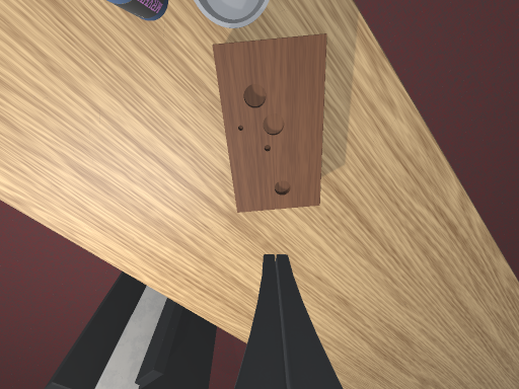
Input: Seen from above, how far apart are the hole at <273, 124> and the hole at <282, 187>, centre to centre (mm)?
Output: Around 86 millimetres
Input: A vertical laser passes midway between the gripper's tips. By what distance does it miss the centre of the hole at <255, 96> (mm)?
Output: Around 73 millimetres
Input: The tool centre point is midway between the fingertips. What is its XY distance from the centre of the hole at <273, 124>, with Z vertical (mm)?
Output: Around 43 millimetres
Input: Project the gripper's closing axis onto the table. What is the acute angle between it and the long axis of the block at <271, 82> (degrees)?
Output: Around 85°
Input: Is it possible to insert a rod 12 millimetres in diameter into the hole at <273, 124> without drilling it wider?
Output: Yes
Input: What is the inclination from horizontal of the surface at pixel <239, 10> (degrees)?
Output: Around 0°
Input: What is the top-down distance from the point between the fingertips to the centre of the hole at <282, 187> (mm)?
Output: Around 52 millimetres
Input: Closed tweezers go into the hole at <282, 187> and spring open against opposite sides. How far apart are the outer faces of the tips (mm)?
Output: Around 22 millimetres
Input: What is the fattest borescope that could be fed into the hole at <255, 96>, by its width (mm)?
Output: Around 25 millimetres
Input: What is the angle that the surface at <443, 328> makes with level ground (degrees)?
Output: Around 0°
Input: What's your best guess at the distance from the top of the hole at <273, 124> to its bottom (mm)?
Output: Around 7 millimetres
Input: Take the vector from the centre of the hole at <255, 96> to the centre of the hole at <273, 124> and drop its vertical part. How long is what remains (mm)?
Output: Around 38 millimetres
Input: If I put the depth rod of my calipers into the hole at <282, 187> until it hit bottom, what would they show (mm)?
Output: Around 10 millimetres
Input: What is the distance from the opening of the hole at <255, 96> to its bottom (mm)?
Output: Around 16 millimetres
